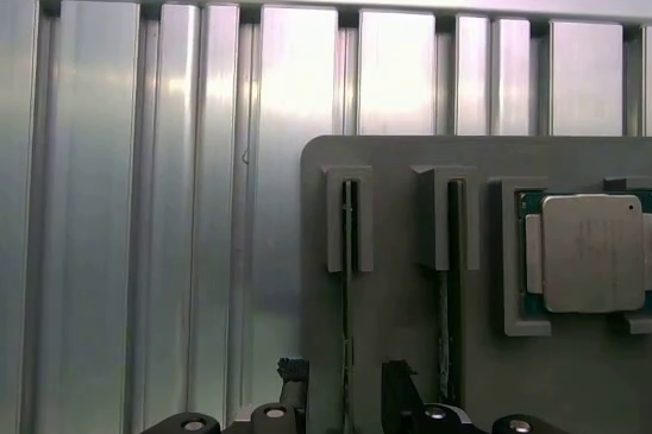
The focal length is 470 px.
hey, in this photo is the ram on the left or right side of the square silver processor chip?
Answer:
left
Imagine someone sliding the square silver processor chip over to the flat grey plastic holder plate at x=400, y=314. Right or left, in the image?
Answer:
left
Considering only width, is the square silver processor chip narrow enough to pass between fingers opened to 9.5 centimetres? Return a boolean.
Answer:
true
